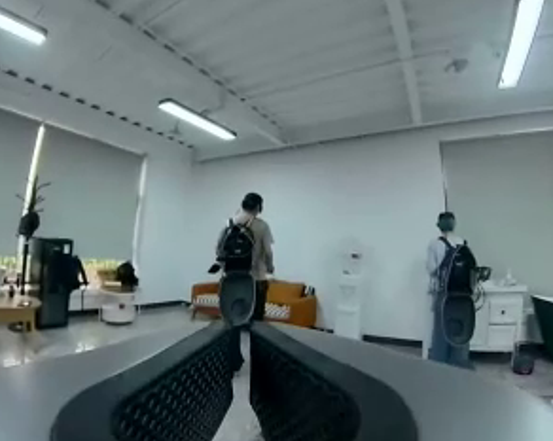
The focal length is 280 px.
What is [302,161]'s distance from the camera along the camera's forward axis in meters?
4.138

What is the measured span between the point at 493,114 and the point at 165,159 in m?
4.814

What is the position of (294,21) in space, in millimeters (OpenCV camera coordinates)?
(175, -1536, 1903)

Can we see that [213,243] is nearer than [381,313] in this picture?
No

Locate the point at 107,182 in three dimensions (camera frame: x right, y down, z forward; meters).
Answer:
(-2.513, -0.518, 3.760)

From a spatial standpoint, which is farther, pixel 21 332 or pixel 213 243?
pixel 213 243

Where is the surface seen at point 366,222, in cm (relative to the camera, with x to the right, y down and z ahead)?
(115.6, 3.7, 364.2)

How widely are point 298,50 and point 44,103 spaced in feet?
10.330

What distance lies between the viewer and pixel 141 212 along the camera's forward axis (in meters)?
4.237

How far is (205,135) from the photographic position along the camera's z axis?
14.271 feet

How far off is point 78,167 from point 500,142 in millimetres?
5525

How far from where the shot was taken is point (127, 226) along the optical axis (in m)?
4.098

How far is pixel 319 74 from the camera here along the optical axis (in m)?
2.642

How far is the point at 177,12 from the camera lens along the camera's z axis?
68.24 inches

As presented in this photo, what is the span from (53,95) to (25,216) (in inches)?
63.40

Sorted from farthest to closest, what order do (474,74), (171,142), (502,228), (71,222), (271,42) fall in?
(171,142)
(71,222)
(502,228)
(474,74)
(271,42)

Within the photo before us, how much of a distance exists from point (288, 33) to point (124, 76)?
1.843 m

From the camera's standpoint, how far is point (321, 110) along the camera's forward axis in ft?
11.202

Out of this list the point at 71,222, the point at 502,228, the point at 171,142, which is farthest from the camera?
the point at 171,142

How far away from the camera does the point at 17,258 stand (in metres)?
2.716

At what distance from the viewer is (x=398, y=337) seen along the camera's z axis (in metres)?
3.305

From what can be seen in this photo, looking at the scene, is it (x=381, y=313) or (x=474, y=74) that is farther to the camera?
(x=381, y=313)

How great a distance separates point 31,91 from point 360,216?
448.8 cm
